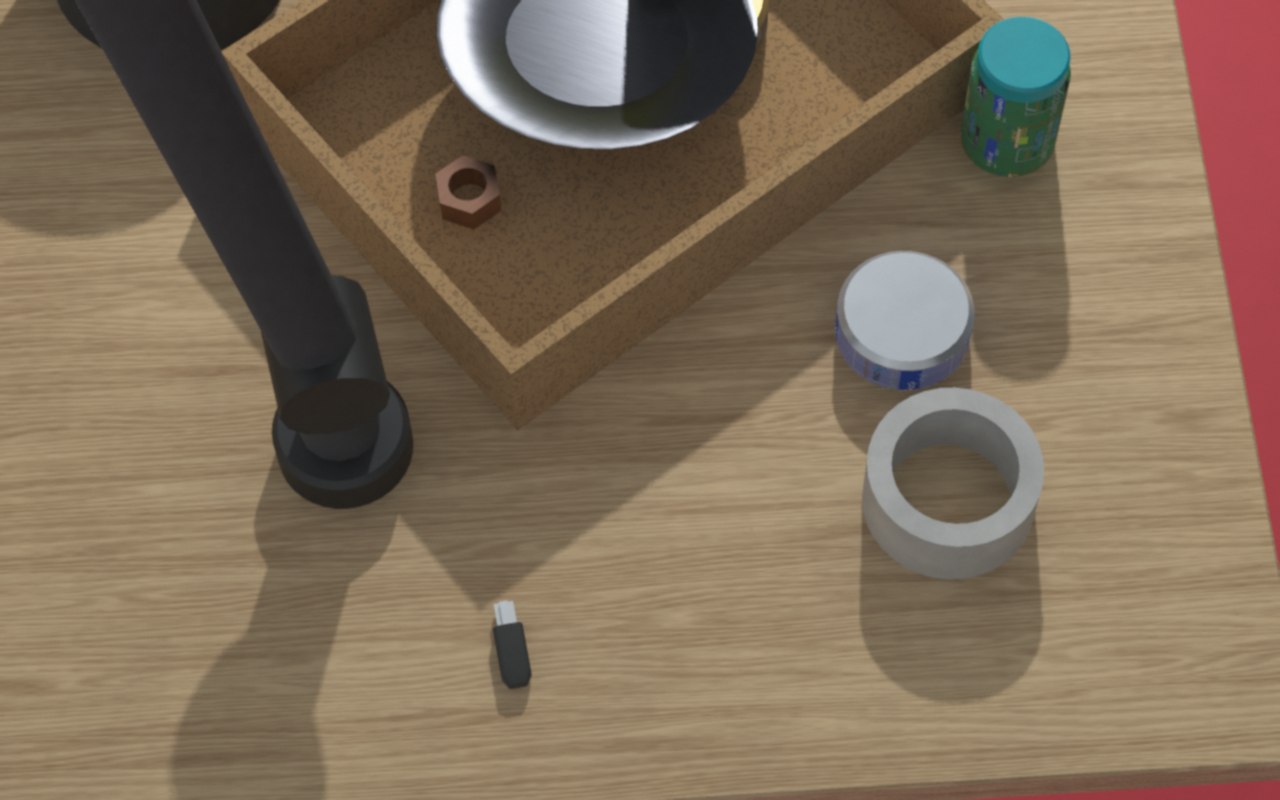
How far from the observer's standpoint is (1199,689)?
159.9 centimetres

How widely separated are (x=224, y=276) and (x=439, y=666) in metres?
0.305

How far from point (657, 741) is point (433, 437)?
0.796 feet

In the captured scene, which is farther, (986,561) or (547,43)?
(547,43)

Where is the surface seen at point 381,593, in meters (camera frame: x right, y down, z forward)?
(-0.155, 0.116, 1.633)

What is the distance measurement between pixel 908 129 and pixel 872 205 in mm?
54

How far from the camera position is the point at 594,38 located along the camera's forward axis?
1.757 meters

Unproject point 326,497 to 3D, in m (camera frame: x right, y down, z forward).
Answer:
(-0.190, 0.059, 1.642)

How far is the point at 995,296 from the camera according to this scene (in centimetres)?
172.3

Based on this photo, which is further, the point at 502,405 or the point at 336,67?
the point at 336,67

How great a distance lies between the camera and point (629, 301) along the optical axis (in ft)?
5.427

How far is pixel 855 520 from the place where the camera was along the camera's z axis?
1.652 m

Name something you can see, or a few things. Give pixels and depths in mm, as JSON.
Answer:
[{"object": "can", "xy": [904, 320], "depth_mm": 1675}, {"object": "plug", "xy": [511, 647], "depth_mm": 1602}]

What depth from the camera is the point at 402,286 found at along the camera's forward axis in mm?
1703

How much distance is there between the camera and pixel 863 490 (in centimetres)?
164.7

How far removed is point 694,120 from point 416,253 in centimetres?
19.7

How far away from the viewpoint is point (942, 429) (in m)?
1.656

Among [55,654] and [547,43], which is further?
[547,43]
